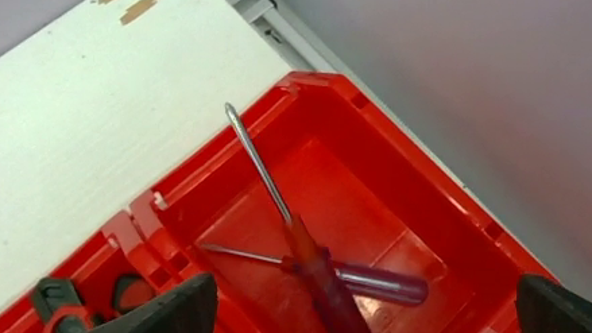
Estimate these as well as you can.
> In the picture, if the red screwdriver seen at (328, 298) slid a little to the right, would the sideways gap between the red screwdriver seen at (328, 298) and the red-and-black handle seen at (62, 314) widen?
yes
> Turning the picture 90 degrees clockwise into portrait, which half would hold the red-and-black handle seen at (62, 314), the bottom or top?
top
